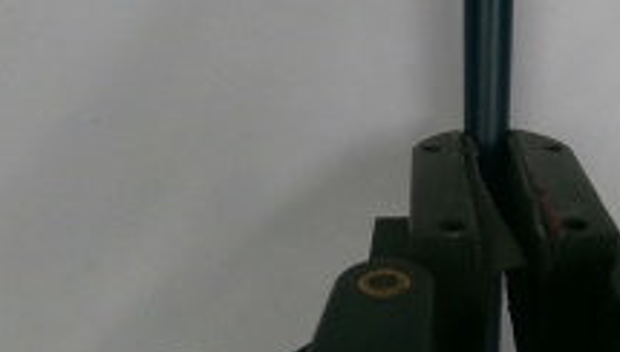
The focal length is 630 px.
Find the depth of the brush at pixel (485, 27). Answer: 84 millimetres.
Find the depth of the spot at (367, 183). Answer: 119 millimetres.
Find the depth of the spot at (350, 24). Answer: 117 millimetres.
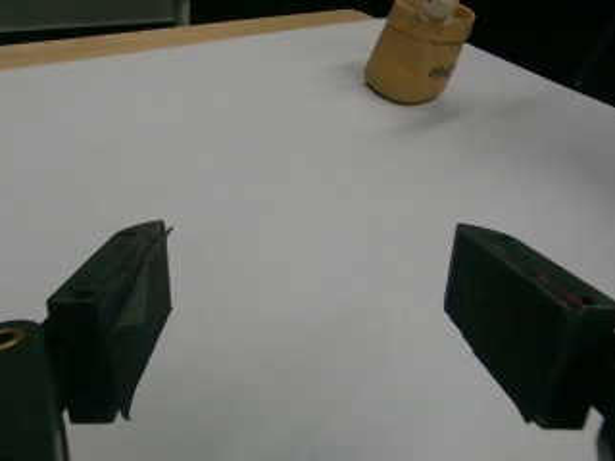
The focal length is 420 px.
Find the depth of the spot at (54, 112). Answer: 289 millimetres.
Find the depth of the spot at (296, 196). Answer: 278 millimetres.
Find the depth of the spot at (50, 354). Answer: 58 millimetres.
